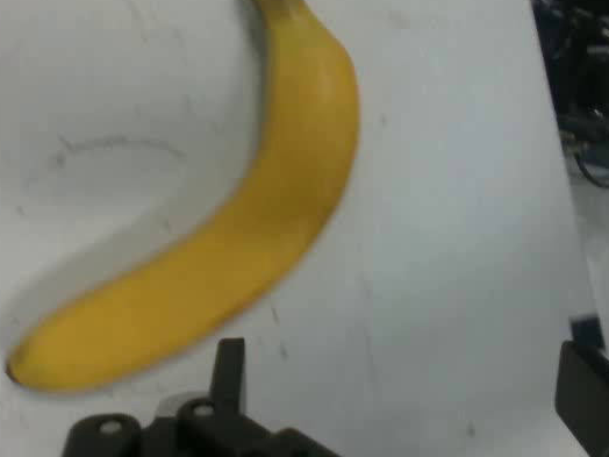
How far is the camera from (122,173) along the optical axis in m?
0.300

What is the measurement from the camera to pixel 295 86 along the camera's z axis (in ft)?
0.931

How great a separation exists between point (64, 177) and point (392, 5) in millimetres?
157

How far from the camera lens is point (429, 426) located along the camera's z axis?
13.21 inches

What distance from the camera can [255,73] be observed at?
0.300 metres

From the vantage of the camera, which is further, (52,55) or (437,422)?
(437,422)

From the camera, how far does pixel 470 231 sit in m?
0.322

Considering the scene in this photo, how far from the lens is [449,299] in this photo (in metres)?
0.326

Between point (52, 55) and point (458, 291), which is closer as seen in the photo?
point (52, 55)

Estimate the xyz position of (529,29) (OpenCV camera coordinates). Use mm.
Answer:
(97, -86, 311)

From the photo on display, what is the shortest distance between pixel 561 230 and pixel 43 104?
235mm

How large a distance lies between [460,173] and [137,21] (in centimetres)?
15.4

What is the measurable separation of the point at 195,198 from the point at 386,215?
85 mm

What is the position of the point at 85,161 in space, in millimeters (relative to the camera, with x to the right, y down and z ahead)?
(-93, -29, 297)

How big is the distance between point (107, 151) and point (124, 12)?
0.190 ft

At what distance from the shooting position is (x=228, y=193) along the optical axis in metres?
0.306

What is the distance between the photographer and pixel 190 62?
0.295 meters

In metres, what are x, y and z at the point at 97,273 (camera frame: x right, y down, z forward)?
(-0.091, 0.020, 0.306)

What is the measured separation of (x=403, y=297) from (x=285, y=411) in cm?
7.6

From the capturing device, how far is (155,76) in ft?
0.967
